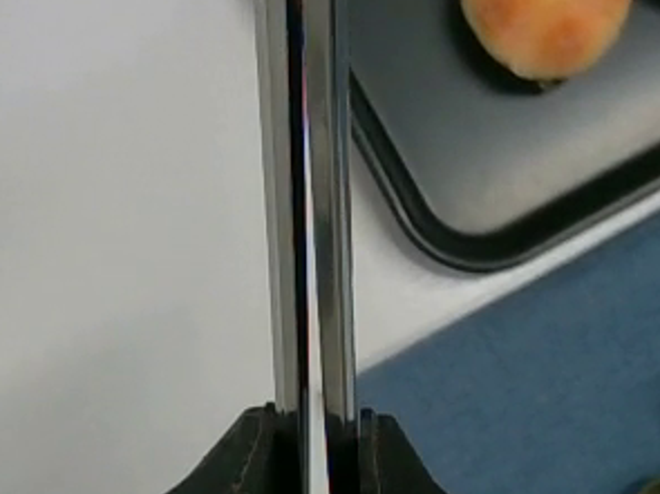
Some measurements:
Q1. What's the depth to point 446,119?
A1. Its depth is about 36.5 cm.

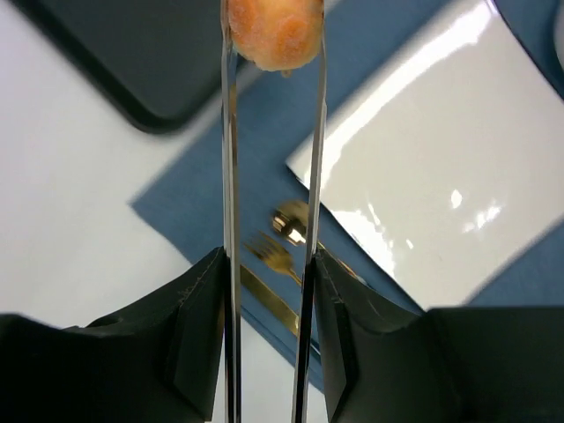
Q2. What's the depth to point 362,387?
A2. Its depth is about 6.1 cm.

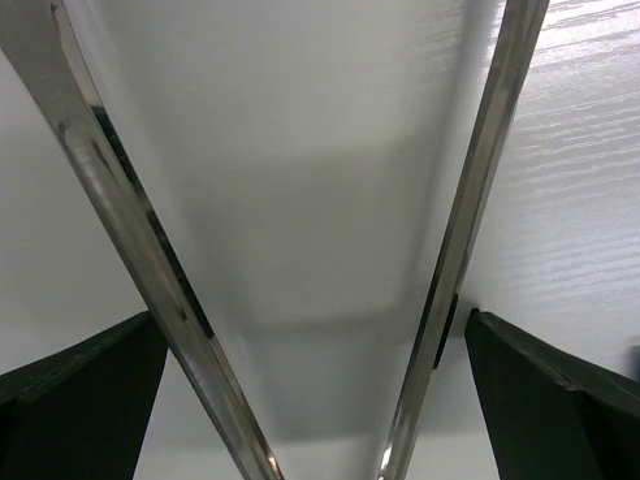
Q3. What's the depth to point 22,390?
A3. Its depth is about 8.9 cm.

